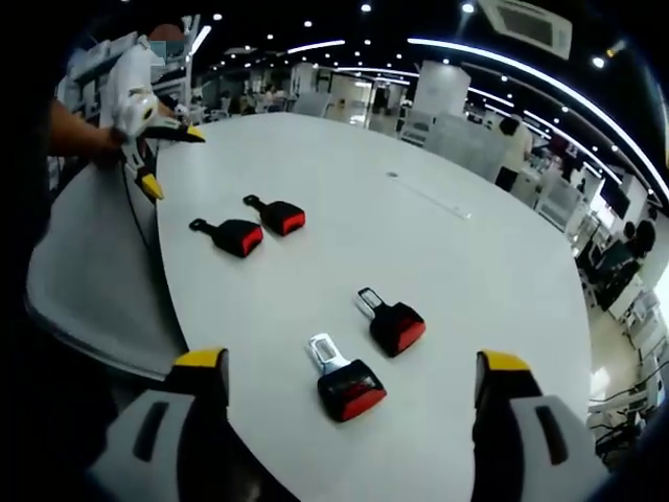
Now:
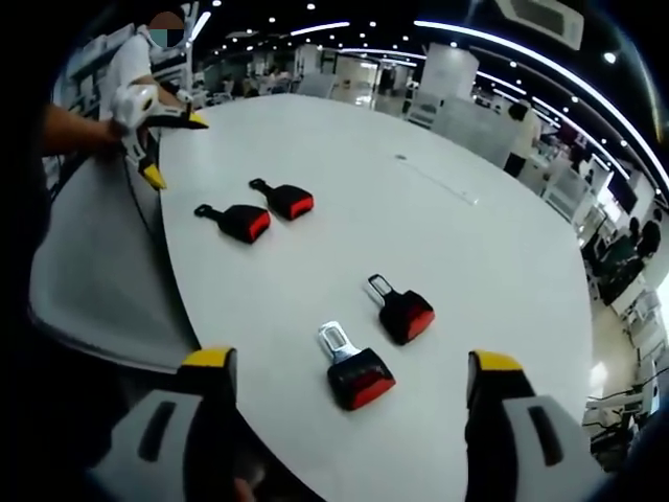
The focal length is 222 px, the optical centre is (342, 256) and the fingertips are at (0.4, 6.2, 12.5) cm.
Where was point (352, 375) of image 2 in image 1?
[342, 386]
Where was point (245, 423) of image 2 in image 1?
[236, 435]
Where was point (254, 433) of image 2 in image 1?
[246, 447]
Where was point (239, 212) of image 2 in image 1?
[233, 227]
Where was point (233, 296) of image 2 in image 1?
[225, 307]
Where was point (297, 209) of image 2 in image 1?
[289, 225]
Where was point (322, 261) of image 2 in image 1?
[313, 276]
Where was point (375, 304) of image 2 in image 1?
[365, 317]
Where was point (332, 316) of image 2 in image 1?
[322, 328]
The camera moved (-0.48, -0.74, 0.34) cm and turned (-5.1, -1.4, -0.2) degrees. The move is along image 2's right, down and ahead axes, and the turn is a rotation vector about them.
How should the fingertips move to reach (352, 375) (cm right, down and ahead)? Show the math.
Match in image 1: (342, 386)
Lens distortion: too large to triangulate
Depth by eye ≈ 16.7 cm
Right of the camera ≈ 0.8 cm
Down from the camera ≈ 9.9 cm
Offset = (right, down, depth) - fingertips = (0.8, 9.9, 16.7) - (0.4, 6.2, 12.5) = (0.4, 3.7, 4.2) cm
Would the fingertips close on that exact spot? no
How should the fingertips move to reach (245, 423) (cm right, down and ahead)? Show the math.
Match in image 1: (236, 435)
Lens distortion: too large to triangulate
Depth by eye ≈ 14.4 cm
Right of the camera ≈ -8.8 cm
Down from the camera ≈ 15.1 cm
Offset = (right, down, depth) - fingertips = (-8.8, 15.1, 14.4) - (0.4, 6.2, 12.5) = (-9.2, 8.9, 1.9) cm
Would the fingertips close on that exact spot? no
